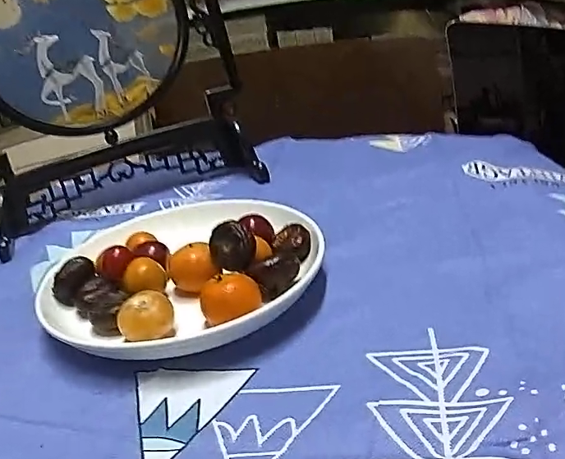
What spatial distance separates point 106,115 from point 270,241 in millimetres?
369

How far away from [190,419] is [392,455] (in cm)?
12.9

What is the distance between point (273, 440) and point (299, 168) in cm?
52.6

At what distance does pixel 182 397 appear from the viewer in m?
0.32

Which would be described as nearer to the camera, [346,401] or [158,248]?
[346,401]

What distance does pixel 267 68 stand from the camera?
1409mm

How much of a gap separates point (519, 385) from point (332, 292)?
0.584 ft

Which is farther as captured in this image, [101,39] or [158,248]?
[101,39]

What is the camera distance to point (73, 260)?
1.412 feet

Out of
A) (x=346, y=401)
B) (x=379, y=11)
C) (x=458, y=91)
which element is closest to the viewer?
(x=346, y=401)

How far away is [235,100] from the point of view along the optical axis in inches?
29.75

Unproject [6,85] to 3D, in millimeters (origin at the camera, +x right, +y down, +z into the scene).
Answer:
(-367, -224, 621)

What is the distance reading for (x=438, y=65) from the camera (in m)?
1.30

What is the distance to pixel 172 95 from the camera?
1470 mm

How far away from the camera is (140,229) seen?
0.54 metres

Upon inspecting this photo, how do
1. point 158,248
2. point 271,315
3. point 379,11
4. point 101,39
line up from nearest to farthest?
point 271,315, point 158,248, point 101,39, point 379,11

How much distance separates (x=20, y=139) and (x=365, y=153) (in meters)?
1.28

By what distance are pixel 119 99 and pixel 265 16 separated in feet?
2.81

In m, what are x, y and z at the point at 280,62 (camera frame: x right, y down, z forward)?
(0.014, -0.476, 1.396)

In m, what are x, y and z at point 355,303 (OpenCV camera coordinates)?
(0.059, 0.057, 0.401)

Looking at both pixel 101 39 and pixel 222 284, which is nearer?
pixel 222 284

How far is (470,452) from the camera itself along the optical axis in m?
0.25

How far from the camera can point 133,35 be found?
0.67m
